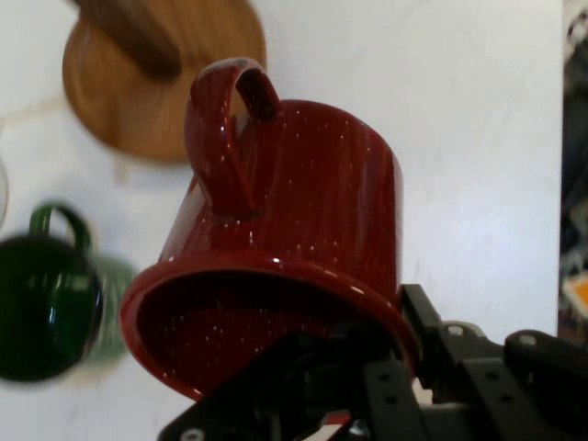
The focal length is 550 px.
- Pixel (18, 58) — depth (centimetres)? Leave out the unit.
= 43.7
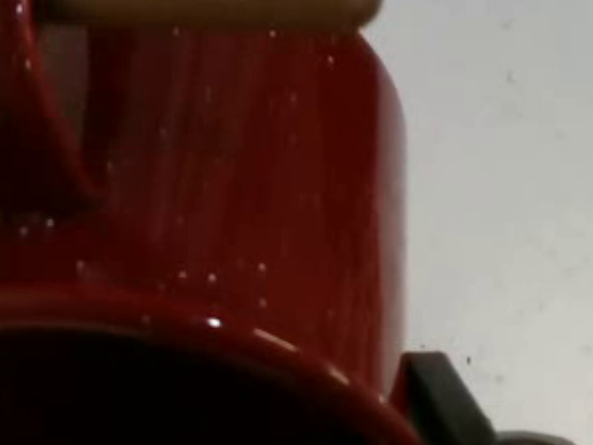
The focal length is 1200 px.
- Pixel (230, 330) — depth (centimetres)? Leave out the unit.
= 13.1
